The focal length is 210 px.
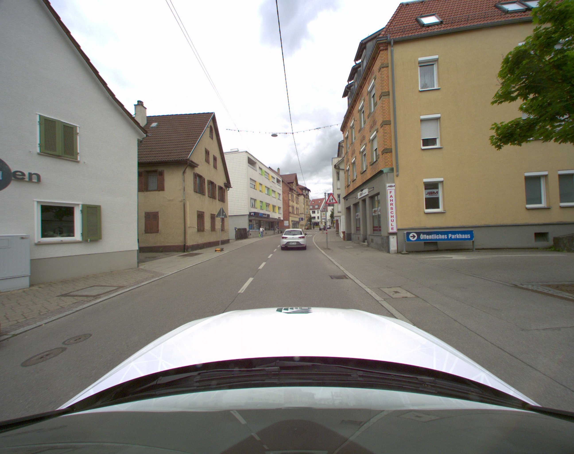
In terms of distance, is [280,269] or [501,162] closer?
[280,269]

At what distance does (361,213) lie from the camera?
1545 cm

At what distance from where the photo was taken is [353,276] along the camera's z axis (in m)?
6.62

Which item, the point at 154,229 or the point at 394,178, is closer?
the point at 394,178

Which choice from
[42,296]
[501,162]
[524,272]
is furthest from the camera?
[501,162]

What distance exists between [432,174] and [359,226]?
21.3 feet

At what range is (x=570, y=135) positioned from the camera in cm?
398

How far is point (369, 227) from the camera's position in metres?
13.9

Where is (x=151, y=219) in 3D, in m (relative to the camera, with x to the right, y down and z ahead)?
(-9.11, -0.42, 13.98)

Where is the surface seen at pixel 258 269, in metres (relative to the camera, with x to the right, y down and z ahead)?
(-1.16, 1.56, 7.71)

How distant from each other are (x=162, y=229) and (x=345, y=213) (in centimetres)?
1532

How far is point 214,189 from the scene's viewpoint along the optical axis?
1856cm

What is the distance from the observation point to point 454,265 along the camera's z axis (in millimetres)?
7197

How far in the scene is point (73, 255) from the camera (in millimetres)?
6841

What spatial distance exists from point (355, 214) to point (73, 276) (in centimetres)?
1677

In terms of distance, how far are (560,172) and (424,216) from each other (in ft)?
20.6

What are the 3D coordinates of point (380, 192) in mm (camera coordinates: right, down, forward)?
(4938, -1792, 11844)

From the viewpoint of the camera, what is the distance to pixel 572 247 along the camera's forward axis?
30.4ft

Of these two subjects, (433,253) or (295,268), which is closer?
(295,268)

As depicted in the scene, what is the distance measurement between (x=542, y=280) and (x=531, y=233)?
25.1 ft

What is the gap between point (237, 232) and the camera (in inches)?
1085

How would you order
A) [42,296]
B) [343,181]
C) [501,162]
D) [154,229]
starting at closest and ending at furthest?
[42,296], [501,162], [154,229], [343,181]

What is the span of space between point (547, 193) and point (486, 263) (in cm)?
714
